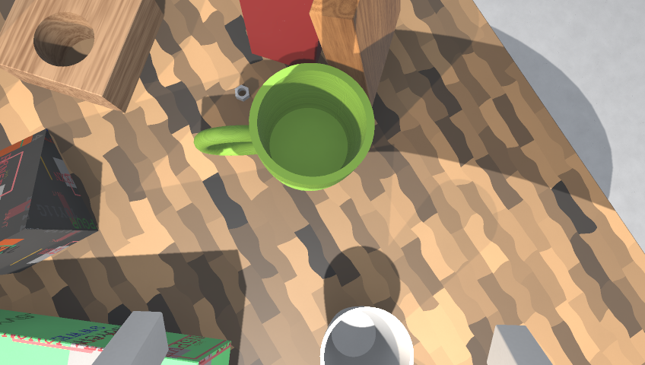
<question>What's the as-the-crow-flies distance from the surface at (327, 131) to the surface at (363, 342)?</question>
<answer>148 mm</answer>
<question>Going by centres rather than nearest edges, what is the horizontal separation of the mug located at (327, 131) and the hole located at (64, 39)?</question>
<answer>168 mm</answer>
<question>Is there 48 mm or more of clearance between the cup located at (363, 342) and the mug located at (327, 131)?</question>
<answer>Yes</answer>
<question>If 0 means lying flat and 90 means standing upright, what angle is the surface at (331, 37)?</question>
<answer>90 deg</answer>
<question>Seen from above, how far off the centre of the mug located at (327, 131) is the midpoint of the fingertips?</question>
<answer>92 mm</answer>
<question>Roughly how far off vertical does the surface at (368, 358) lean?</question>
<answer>11 deg</answer>
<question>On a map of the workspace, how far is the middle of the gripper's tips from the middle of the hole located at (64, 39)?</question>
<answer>219 mm</answer>
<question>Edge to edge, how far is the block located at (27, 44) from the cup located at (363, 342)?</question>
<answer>198 mm</answer>
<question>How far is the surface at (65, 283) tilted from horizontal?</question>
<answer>0 deg</answer>
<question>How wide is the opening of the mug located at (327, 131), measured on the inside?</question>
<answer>62 mm</answer>
